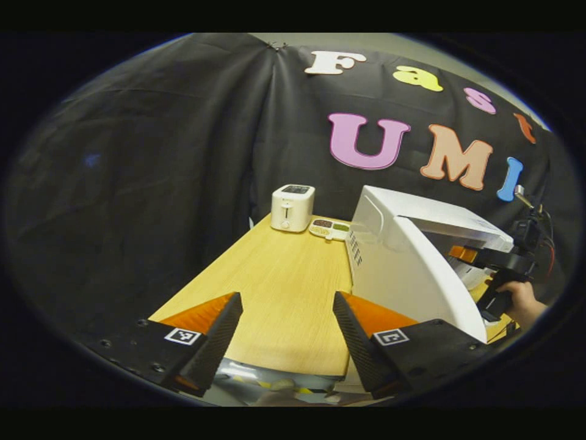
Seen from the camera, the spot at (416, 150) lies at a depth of 23.3 inches.
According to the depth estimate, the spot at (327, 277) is 17.2 inches from the camera.
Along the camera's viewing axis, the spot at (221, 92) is 19.2 inches out.
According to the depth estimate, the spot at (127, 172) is 13.0 inches from the camera.
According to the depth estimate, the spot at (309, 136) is 28.3 inches from the camera.
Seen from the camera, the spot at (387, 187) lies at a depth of 27.6 inches.
